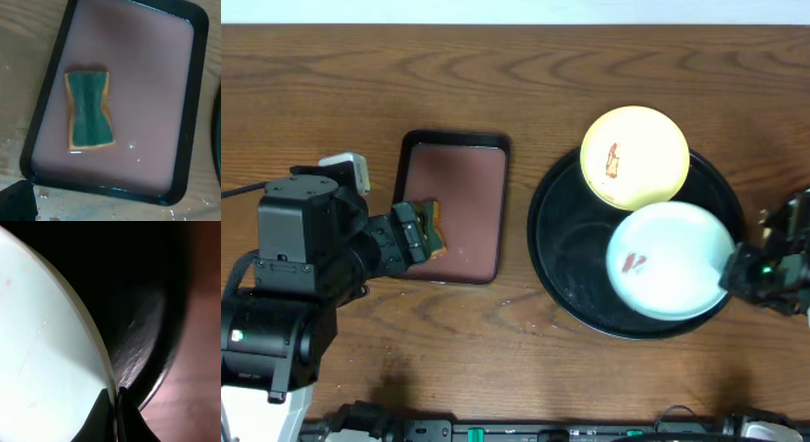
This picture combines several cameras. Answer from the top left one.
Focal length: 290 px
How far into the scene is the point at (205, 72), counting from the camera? Maybe 40.2 cm.
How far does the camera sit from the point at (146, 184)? It's 35.9 cm away.
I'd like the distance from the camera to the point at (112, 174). 35.5 cm from the camera.
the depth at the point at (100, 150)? That's 35.7 cm.
